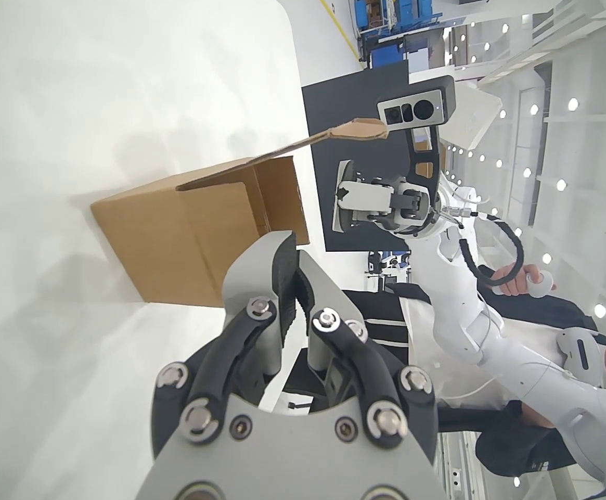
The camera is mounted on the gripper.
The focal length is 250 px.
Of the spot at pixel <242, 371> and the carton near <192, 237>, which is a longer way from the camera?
carton near <192, 237>

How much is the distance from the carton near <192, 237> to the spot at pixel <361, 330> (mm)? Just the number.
100

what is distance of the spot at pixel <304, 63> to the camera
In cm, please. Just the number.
246.4

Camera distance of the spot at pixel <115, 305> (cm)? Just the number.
16.2

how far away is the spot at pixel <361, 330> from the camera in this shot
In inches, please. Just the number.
3.5

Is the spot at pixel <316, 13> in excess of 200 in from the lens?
no

